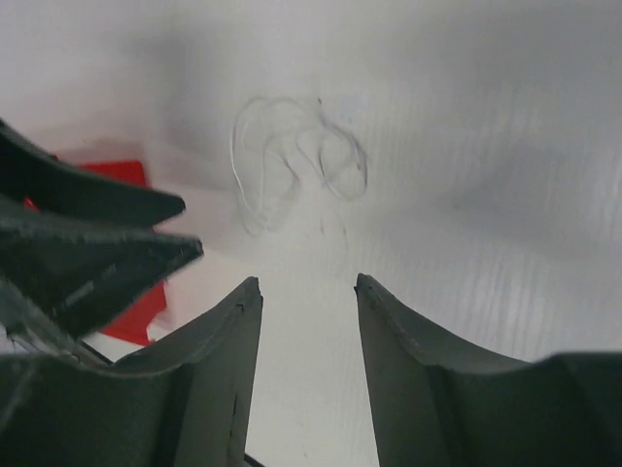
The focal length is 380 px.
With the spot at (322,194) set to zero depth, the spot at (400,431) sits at -158 mm.
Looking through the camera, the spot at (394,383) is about 86 mm away.
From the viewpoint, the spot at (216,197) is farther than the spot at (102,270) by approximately 104 mm.
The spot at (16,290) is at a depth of 165 mm.
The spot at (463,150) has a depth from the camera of 185 mm.
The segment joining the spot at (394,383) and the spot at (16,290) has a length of 169 mm.
